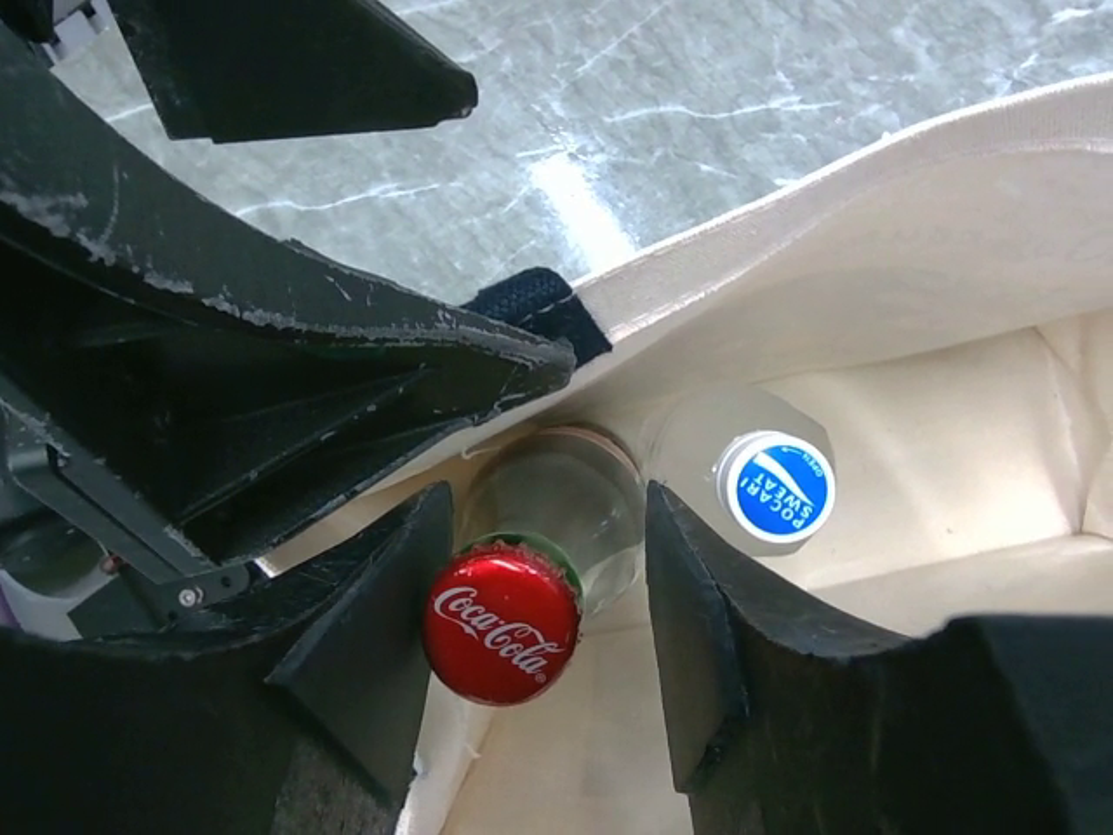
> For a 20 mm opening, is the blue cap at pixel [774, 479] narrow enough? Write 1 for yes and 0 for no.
0
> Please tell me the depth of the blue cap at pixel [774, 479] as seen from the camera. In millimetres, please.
185 mm.
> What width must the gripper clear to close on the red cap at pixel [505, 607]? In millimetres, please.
Around 25 mm across.
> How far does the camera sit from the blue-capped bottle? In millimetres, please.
The depth is 186 mm.
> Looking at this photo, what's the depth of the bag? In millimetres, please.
Around 254 mm.
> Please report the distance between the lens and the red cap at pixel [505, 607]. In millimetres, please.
It's 112 mm away.
